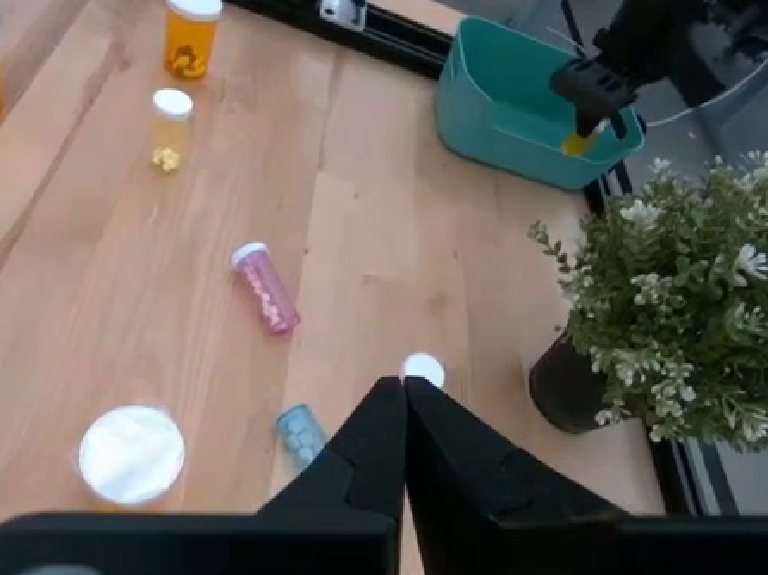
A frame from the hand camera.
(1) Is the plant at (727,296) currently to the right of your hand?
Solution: yes
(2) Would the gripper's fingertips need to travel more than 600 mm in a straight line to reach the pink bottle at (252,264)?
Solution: no
